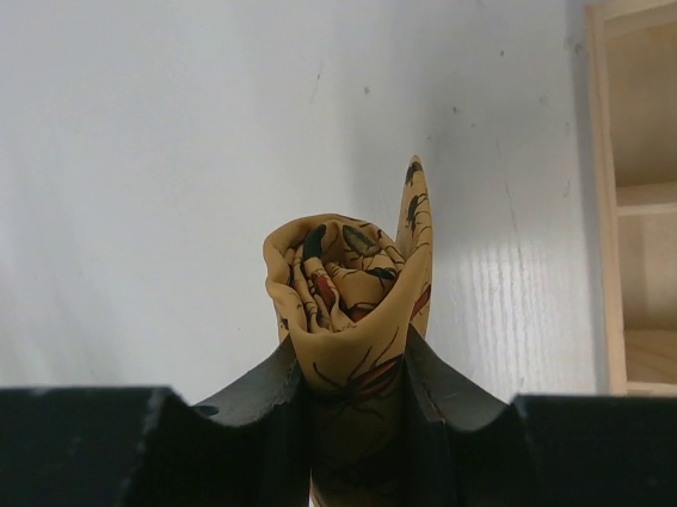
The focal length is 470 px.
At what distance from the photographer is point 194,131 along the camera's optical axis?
372 millimetres

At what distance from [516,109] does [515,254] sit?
0.085 m

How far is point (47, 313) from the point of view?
55.0 cm

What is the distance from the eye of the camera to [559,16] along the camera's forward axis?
0.233 meters

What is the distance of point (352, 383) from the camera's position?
107 mm

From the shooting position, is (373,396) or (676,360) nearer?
(373,396)

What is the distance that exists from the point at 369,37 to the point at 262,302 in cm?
21.6

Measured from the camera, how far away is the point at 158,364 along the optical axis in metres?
0.475

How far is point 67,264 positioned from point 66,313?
6.4 centimetres

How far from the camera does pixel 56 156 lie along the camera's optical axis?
1.515 feet

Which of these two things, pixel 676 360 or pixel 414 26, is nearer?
pixel 676 360

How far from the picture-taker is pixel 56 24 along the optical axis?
16.33 inches

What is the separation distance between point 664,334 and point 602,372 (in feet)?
0.175

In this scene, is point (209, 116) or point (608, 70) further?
point (209, 116)

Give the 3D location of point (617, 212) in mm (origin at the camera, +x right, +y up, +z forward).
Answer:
(133, 19, 213)

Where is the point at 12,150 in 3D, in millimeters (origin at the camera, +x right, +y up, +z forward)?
(-336, 106, 495)

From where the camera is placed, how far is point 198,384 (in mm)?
454

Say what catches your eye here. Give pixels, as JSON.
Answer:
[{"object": "roll", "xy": [344, 274]}]
